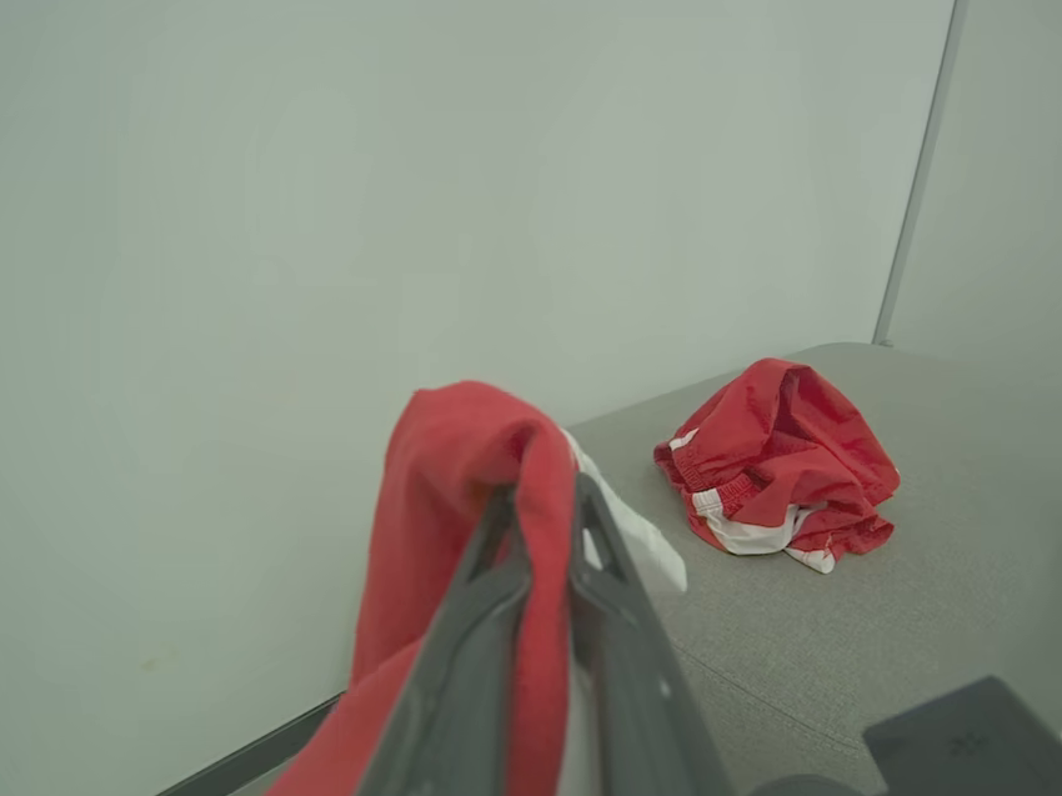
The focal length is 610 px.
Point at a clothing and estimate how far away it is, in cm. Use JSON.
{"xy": [780, 470], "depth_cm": 50.6}
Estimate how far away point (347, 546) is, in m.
0.691
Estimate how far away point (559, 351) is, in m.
0.833
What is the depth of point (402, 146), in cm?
58.0
